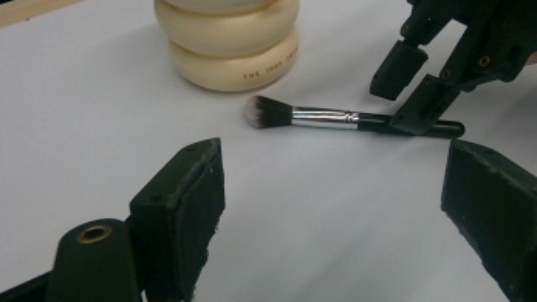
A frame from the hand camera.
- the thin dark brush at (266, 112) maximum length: 3 centimetres
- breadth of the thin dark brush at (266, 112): 2 centimetres
